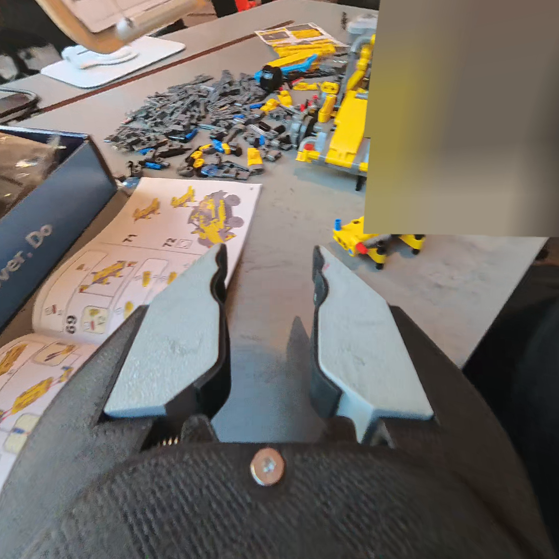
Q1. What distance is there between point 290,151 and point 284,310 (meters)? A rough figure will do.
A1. about 0.20 m

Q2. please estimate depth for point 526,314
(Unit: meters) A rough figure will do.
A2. about 0.22 m

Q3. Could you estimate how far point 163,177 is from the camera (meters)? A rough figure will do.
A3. about 0.29 m

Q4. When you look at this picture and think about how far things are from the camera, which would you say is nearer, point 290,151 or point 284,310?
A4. point 284,310

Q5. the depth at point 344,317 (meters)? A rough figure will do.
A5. about 0.09 m

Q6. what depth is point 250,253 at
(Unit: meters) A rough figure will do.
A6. about 0.23 m

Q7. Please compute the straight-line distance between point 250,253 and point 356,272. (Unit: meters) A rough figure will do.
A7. about 0.09 m

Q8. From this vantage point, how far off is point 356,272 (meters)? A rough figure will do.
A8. about 0.21 m

